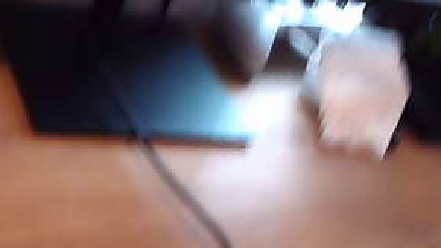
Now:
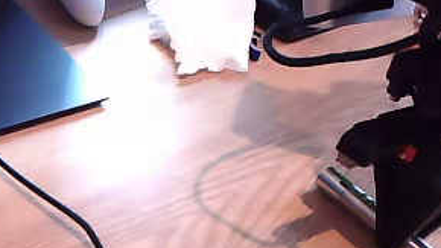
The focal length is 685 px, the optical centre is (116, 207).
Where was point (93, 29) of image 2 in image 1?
[249, 76]
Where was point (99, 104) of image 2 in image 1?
[243, 141]
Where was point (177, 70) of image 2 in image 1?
[319, 137]
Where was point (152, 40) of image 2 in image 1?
[304, 103]
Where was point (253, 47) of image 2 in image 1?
[392, 140]
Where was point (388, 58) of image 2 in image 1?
out of view
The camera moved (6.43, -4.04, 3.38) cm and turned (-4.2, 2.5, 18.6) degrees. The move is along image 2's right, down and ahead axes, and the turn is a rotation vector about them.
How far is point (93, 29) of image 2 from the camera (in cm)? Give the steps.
In image 1: (249, 76)
Lens distortion: small
Without the rotation = (249, 76) rotated by (4.2, -2.5, -18.6) degrees = (164, -7)
Parallax in x = 164 − 93 = 71 px
Pixels from centre = 164 − 116 = 48 px
Depth = (focal length × move right − pixels from centre × move ahead) ÷ parallax = (685 × 6.43 − 48 × 3.38) ÷ 71 = (4404.55 − 162.24) ÷ 71 = 4242.31 ÷ 71 = 59.8 cm
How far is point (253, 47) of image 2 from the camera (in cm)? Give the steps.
In image 1: (392, 140)
Lens distortion: small
Without the rotation = (392, 140) rotated by (4.2, -2.5, -18.6) degrees = (318, 11)
Parallax in x = 318 − 253 = 65 px
Pixels from centre = 318 − 116 = 202 px
Depth = (focal length × move right − pixels from centre × move ahead) ÷ parallax = (685 × 6.43 − 202 × 3.38) ÷ 65 = (4404.55 − 682.76) ÷ 65 = 3721.79 ÷ 65 = 57.3 cm
